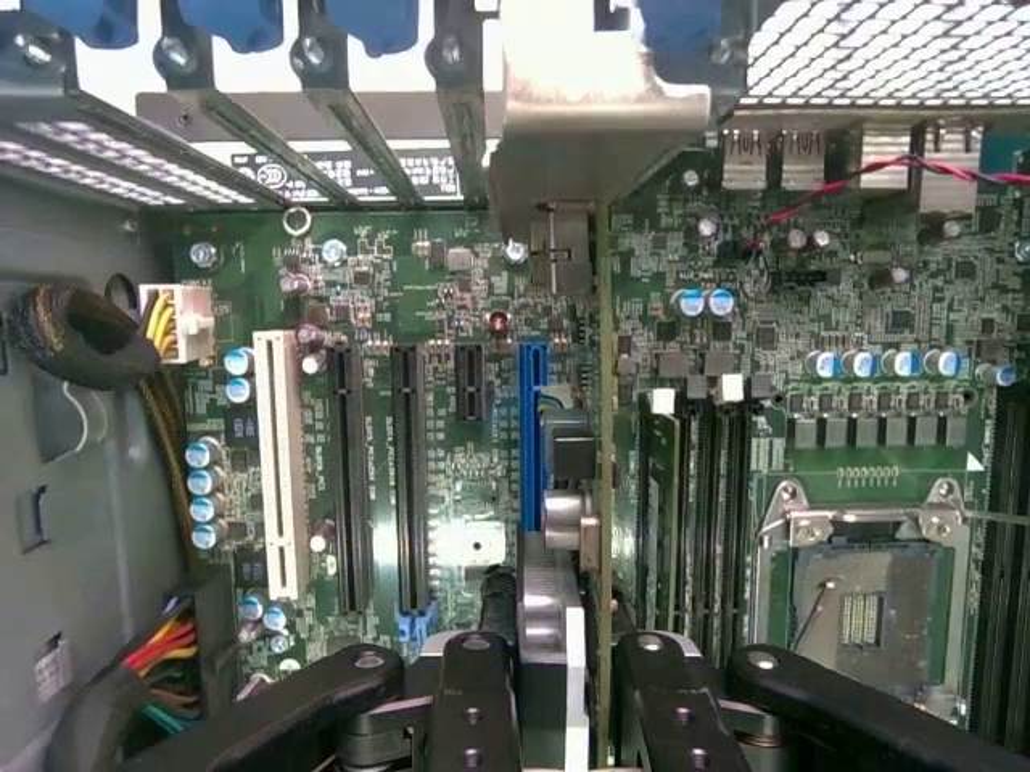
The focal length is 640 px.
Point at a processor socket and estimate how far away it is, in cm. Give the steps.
Pixel: (869, 597)
Edges: (752, 570), (969, 601)
Apparent size = √((969 - 752)² + (601 - 570)²) = 219 px
Actual size ≈ 8.0 cm
Depth = focal length · actual size / apparent size = 640 · 8.0 / 219 = 23.4 cm
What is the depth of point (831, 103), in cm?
16.5
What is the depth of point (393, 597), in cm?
21.7
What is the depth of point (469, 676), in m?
0.094
